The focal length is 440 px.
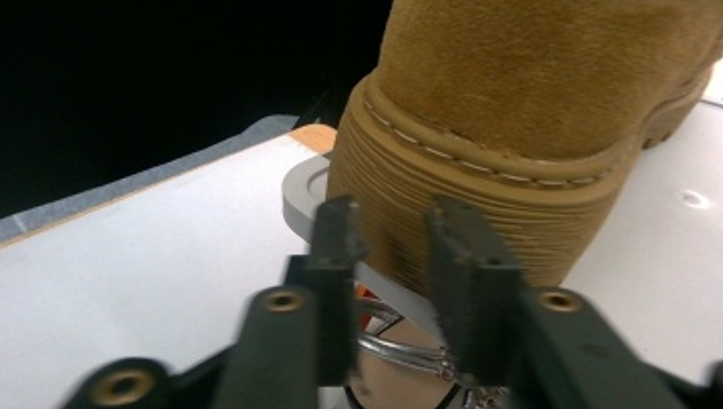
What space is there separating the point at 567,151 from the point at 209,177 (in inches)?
16.46

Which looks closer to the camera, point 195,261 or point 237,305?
point 237,305

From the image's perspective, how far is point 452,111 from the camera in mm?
105

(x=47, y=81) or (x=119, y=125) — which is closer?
(x=47, y=81)

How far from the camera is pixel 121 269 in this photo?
348mm

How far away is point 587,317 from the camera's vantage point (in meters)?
0.065

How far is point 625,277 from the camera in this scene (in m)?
0.142

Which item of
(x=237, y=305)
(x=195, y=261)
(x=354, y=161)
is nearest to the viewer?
(x=354, y=161)

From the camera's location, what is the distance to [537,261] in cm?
10.3

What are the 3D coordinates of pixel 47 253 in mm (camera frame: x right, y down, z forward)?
(-261, 41, 356)

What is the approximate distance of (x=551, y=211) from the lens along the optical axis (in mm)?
105

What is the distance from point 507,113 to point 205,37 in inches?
48.01

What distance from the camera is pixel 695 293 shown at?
0.452 feet

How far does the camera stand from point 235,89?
1.306 metres

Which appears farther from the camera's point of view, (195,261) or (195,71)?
(195,71)

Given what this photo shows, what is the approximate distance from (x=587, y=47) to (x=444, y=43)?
30 mm

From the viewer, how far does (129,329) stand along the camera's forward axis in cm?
30.5

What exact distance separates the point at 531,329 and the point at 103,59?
46.08 inches

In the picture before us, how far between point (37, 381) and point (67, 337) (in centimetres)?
3.3

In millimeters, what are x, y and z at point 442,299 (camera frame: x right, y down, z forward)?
(16, 19, 85)

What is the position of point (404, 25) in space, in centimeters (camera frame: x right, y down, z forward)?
(1.1, -4.6, 11.1)

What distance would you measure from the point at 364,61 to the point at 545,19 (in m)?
1.426

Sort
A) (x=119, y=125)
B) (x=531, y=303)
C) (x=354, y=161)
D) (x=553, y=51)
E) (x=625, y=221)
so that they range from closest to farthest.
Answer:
1. (x=531, y=303)
2. (x=553, y=51)
3. (x=354, y=161)
4. (x=625, y=221)
5. (x=119, y=125)
